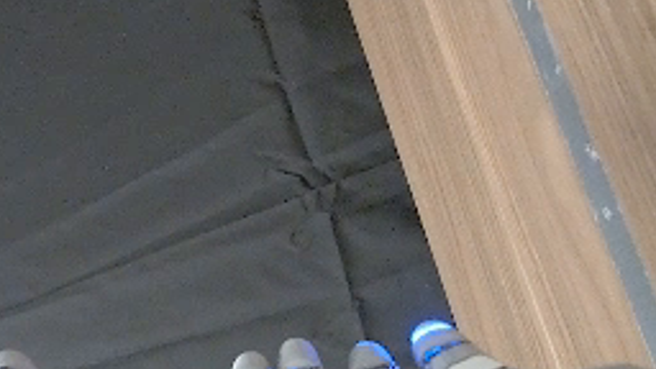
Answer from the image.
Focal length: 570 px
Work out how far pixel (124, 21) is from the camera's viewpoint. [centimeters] about 74.2 cm
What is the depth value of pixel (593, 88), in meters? about 0.268 m
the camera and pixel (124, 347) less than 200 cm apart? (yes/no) yes
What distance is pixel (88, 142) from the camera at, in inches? about 27.9 in
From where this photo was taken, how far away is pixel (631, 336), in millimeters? about 279 mm
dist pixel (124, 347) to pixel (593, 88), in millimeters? about 542 mm
